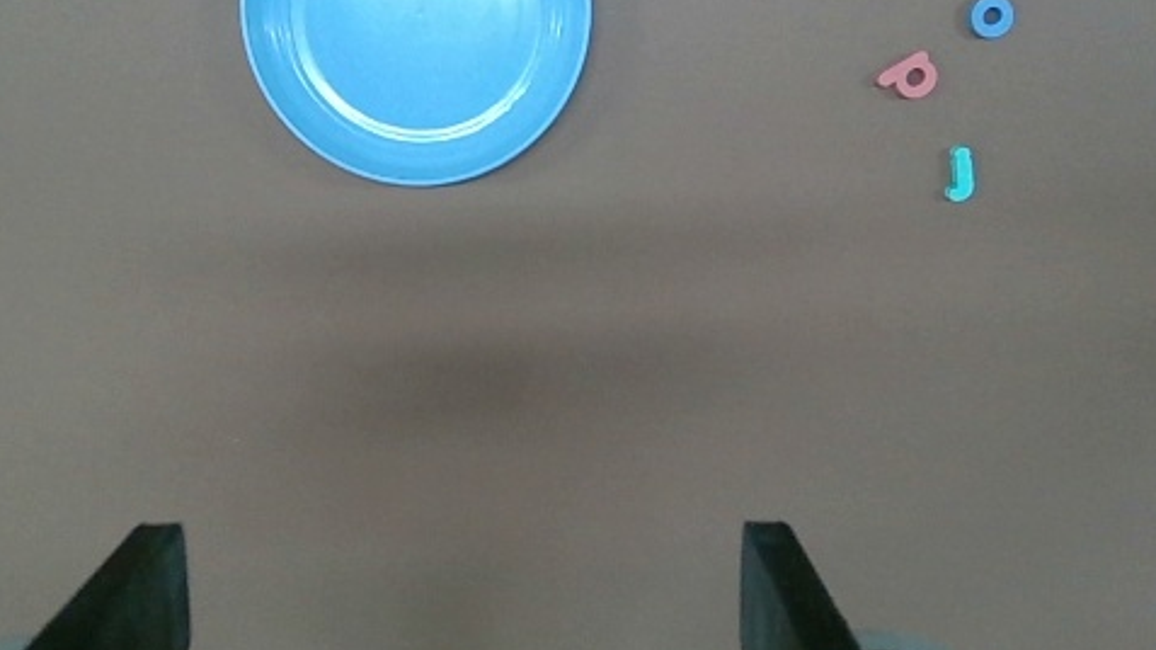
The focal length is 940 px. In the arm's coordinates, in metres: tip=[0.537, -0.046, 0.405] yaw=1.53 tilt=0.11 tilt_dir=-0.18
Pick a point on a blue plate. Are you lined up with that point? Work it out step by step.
Blue plate: at (418, 8)
Spot straight below the gripper: (519, 155)
Offset right in the picture ≈ -0.057 m
Offset up in the picture ≈ 0.089 m
Picture right, in the arm's axes = (cos(yaw), sin(yaw)) = (cos(1.53), sin(1.53)) = (0.041, 0.999)
Picture up, in the arm's axes = (-sin(yaw), cos(yaw)) = (-0.999, 0.041)
Move = offset right * picture right + offset up * picture up = -0.057 * (0.041, 0.999) + 0.089 * (-0.999, 0.041) = (-0.091, -0.053) m
New position = tip + move = (0.537, -0.046) + (-0.091, -0.053) = (0.446, -0.099) m
Distance to move = sqrt((-0.091)^2 + (-0.053)^2) = 0.105 m
Lined up (within 0.02 m)? 0.105 >= 0.02, so no
